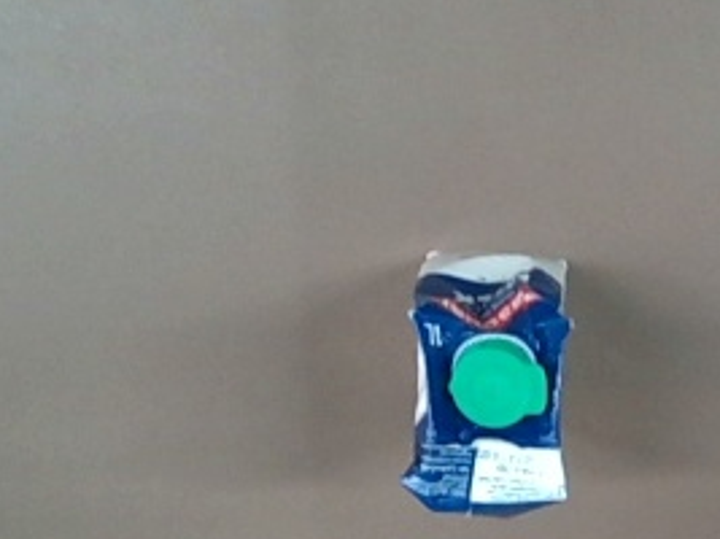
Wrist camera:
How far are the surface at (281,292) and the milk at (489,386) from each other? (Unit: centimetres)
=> 22.9 centimetres.
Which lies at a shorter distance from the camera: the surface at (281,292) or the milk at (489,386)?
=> The milk at (489,386).
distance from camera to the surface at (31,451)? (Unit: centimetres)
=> 61.6 centimetres.
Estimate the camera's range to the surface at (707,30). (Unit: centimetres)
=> 52.8 centimetres.
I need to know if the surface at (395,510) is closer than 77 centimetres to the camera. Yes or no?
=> Yes.
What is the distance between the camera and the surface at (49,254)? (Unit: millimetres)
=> 599 millimetres.
